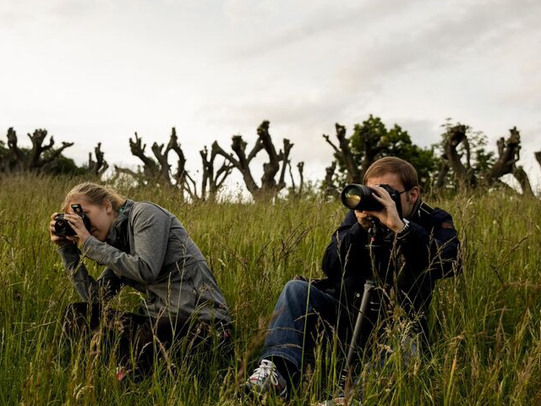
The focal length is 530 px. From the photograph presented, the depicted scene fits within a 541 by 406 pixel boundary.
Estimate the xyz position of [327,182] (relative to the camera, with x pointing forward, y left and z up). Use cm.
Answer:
(1400, -145, 54)

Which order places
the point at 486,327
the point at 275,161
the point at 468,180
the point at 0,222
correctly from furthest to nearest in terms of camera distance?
the point at 275,161 > the point at 468,180 > the point at 0,222 > the point at 486,327

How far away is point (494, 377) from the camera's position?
1.77 meters

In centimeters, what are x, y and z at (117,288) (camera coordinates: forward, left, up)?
(319, 96, -53)

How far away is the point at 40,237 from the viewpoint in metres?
4.24

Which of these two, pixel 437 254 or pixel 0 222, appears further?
pixel 0 222

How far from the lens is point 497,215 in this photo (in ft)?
17.5

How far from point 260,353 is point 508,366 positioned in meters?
1.16

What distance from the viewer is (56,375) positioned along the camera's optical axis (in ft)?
7.19

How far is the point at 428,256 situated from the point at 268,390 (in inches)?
41.4

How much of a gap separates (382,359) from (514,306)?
4.31 ft

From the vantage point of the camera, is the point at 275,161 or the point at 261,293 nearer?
the point at 261,293

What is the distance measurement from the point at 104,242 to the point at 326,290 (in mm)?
1355

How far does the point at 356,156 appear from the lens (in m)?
27.5

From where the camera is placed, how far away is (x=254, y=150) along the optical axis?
11.8 m

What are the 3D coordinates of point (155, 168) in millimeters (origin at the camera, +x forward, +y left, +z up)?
(11128, 2474, 736)

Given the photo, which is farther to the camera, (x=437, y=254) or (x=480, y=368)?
(x=437, y=254)

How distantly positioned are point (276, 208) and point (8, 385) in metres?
3.94

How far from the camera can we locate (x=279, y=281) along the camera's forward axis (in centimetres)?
351

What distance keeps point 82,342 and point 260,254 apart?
152 cm

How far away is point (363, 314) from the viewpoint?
2.42m

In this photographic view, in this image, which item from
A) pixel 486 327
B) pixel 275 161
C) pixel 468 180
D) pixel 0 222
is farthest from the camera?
pixel 275 161

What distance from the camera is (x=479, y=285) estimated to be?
3554 mm
